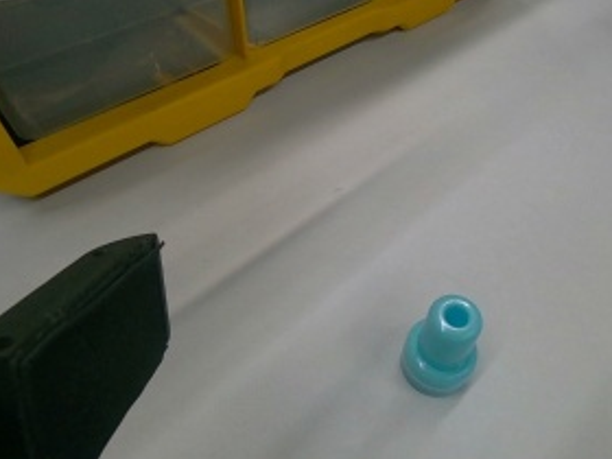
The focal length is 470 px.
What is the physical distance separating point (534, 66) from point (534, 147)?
3.42 inches

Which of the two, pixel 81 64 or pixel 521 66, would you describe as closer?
pixel 81 64

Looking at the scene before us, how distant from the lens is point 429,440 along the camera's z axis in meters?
0.16

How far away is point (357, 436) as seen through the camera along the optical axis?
0.522 ft

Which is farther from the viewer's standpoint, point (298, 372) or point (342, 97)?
point (342, 97)

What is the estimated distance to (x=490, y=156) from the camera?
247 millimetres

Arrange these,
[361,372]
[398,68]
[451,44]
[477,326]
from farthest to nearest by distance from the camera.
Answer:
[451,44] → [398,68] → [361,372] → [477,326]

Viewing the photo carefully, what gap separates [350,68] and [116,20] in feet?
0.47

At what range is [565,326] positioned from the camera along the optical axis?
7.20 inches

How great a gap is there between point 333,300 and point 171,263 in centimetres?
7.0

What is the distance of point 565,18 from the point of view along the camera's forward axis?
34.6 centimetres

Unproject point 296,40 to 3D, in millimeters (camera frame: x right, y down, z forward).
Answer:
(-5, -111, 275)

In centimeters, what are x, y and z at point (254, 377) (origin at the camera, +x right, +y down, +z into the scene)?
(-1.8, 5.3, 17.3)

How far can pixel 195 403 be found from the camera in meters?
0.17

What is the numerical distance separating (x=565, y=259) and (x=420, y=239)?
6.5 cm

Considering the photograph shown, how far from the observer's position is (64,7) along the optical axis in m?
0.19

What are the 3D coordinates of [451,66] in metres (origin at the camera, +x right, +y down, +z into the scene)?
(0.096, -0.107, 0.302)

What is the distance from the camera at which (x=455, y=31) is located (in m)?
0.33

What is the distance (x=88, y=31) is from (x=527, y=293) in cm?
21.6

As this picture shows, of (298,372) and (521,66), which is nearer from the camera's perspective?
(298,372)

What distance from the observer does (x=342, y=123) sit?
10.40 inches

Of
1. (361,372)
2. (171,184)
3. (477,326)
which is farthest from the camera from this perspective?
(171,184)

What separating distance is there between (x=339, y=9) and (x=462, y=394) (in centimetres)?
23.7
